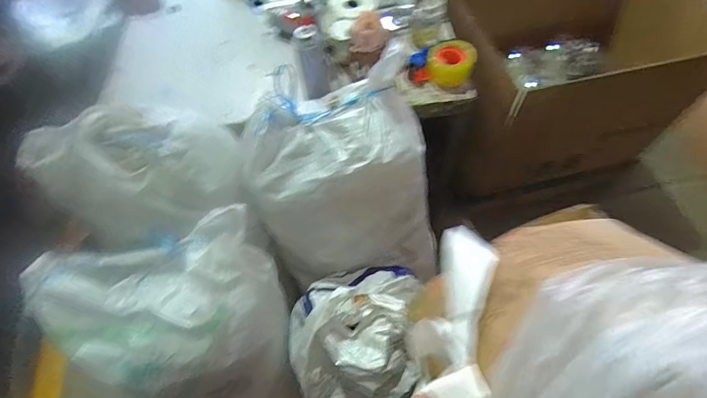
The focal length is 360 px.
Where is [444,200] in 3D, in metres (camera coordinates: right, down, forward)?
(0.306, 0.004, 1.213)

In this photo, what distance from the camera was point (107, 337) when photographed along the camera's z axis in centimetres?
65.6

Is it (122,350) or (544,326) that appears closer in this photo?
(544,326)

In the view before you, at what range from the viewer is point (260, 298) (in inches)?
28.44

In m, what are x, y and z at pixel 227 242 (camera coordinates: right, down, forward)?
(-0.237, 0.082, 0.682)

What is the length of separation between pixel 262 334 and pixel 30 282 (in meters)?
0.414

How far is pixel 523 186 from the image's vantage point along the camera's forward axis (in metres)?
1.322

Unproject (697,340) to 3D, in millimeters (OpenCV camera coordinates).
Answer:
(232, 95, 244)

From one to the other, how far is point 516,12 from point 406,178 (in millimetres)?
912

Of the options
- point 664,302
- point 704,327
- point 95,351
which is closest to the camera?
point 704,327

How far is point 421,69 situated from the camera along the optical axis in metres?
0.920

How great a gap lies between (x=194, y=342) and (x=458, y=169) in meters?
0.886

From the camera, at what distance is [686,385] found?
0.224m

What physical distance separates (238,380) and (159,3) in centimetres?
105.5

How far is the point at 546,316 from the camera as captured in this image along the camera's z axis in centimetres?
35.5

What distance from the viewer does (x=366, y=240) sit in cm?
88.3

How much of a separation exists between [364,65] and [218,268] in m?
0.556

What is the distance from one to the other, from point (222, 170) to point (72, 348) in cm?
41.1

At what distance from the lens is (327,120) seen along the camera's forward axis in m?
0.758

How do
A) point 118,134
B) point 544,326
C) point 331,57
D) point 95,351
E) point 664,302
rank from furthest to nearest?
point 331,57 > point 118,134 > point 95,351 > point 544,326 > point 664,302

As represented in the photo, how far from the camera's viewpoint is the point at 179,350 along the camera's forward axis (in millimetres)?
640

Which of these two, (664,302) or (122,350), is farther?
(122,350)

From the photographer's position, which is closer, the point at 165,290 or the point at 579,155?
the point at 165,290
